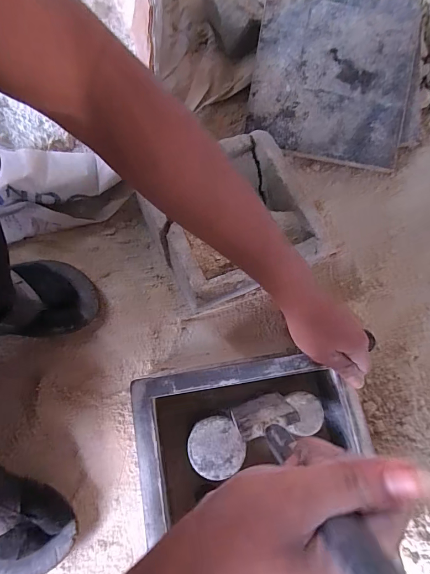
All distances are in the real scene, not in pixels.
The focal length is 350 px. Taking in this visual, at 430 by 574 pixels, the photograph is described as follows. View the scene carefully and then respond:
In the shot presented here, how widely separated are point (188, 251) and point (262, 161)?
174 mm

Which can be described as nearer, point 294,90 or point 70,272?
point 70,272

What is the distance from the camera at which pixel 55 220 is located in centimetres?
51.5

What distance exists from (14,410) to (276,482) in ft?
1.409

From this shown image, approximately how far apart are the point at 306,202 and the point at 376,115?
0.244 metres

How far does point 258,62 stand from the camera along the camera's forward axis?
22.34 inches

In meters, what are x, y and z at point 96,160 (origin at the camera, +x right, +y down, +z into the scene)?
(-0.164, -0.176, 0.476)

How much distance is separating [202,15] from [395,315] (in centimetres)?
61.0

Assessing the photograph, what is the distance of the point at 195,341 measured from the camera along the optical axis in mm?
507

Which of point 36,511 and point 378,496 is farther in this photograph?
point 36,511

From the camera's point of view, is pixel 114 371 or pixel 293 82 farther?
pixel 293 82

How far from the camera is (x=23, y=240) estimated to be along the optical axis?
519 millimetres

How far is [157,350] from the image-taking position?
497mm

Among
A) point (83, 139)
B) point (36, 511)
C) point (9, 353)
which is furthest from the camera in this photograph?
point (9, 353)

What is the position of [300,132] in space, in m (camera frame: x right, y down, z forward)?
(0.138, -0.250, 0.568)

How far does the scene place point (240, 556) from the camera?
0.562 ft

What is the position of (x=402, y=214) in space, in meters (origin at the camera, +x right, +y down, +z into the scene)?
(0.305, -0.118, 0.582)

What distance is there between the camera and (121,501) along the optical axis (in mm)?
455

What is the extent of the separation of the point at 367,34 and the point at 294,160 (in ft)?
0.748

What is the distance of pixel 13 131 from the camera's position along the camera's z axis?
0.505 meters

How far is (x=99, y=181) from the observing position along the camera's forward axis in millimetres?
481

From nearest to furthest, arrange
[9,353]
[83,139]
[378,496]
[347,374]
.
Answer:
[378,496] → [83,139] → [347,374] → [9,353]

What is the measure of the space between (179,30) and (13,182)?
44.0 centimetres
